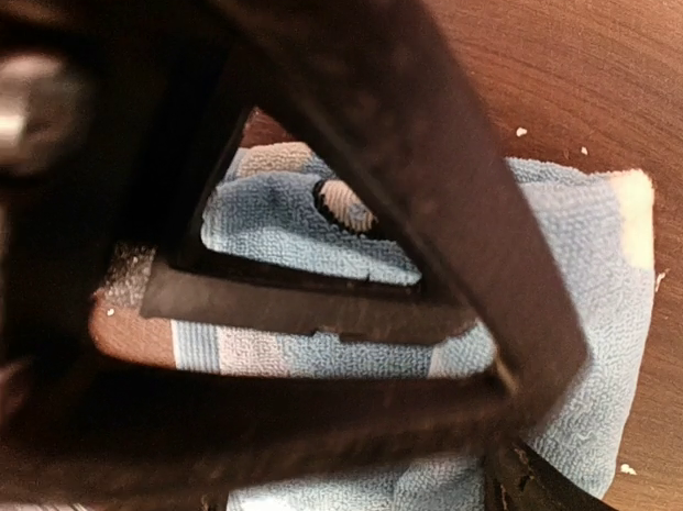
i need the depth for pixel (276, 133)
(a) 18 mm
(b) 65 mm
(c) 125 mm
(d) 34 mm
c

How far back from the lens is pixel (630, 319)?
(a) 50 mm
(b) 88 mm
b

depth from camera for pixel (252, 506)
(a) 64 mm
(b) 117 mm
b

